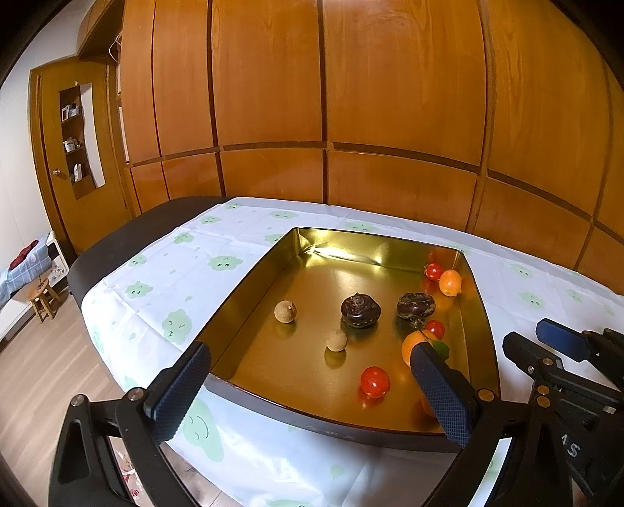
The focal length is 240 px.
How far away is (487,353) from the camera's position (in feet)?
0.577

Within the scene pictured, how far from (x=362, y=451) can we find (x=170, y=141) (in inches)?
42.37

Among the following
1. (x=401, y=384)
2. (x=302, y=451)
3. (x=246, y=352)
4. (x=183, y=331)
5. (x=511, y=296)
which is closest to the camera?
(x=302, y=451)

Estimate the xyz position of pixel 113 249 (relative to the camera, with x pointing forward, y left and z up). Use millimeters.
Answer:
(492, 539, 63)

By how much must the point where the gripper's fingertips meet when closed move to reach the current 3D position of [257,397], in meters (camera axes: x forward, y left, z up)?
(0.023, 0.037, -0.056)

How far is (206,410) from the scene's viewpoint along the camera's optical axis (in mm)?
191

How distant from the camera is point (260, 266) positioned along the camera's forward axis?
30.7 centimetres

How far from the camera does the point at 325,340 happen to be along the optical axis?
0.862ft

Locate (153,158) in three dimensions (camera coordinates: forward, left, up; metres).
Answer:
(0.835, 0.718, 0.522)

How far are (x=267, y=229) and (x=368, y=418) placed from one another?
1.346 ft

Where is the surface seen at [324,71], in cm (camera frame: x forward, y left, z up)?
(42.1, -3.5, 47.6)

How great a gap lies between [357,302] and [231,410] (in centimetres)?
18.0

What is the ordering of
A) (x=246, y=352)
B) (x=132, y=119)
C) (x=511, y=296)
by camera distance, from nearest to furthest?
(x=246, y=352) < (x=511, y=296) < (x=132, y=119)

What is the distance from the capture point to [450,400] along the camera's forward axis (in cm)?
6.5

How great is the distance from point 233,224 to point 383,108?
0.443 metres

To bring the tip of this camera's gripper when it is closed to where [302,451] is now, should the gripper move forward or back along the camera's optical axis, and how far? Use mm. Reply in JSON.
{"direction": "forward", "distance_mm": 32}

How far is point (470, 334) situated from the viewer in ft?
0.758

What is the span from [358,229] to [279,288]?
22.9 cm

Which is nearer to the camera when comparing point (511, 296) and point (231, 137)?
point (511, 296)

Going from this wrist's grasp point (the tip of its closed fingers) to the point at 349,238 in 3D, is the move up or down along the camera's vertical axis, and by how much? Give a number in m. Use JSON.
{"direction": "up", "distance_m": 0.087}

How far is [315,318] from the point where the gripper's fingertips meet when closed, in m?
0.162

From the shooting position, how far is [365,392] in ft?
0.634

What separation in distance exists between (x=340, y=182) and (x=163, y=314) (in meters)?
0.498

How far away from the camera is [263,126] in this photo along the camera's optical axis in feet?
1.873

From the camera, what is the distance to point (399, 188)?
521mm

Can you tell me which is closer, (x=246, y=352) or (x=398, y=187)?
(x=246, y=352)
